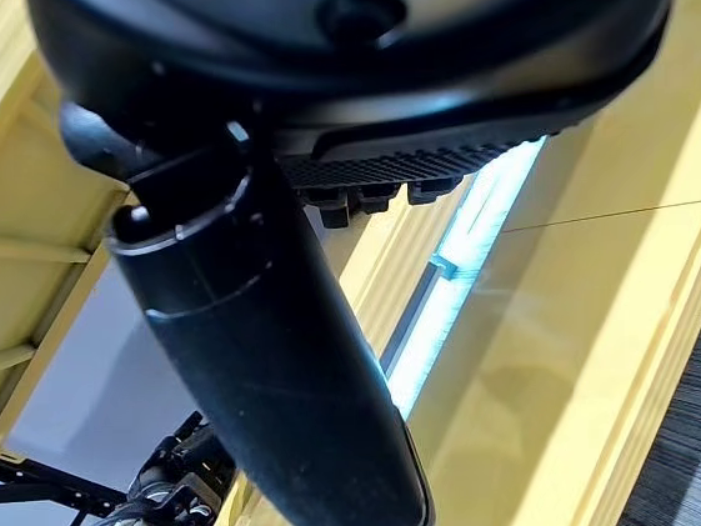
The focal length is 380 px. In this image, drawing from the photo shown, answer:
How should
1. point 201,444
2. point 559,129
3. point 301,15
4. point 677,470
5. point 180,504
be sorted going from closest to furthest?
point 301,15, point 559,129, point 180,504, point 201,444, point 677,470

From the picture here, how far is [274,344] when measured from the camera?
69 millimetres

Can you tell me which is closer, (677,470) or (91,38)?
(91,38)

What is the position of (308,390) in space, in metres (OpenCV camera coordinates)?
(-0.009, 0.026, 0.074)

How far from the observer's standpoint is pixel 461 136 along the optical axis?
69 mm

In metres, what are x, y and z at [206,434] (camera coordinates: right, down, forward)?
(-0.137, 0.163, 0.345)

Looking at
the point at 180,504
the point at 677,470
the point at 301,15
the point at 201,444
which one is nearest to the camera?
the point at 301,15

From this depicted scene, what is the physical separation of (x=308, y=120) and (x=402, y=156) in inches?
0.87

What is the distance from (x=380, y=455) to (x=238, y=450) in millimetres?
32

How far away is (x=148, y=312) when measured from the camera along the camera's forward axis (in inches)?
2.74

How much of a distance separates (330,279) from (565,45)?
0.052m

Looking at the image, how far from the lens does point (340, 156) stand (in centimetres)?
6.9

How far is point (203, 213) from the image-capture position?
0.060m

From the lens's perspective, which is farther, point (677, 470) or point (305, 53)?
point (677, 470)

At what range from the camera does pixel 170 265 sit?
0.061 metres

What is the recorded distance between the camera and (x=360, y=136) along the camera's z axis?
0.211 feet

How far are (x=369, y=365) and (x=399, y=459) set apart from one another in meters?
0.025

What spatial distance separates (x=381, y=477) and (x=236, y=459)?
33mm

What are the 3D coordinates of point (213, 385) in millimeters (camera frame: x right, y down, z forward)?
(-27, 24, 72)

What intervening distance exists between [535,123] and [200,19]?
52 mm

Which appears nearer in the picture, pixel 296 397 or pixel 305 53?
pixel 305 53

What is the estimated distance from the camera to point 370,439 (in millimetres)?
82

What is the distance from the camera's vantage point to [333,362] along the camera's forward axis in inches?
2.98
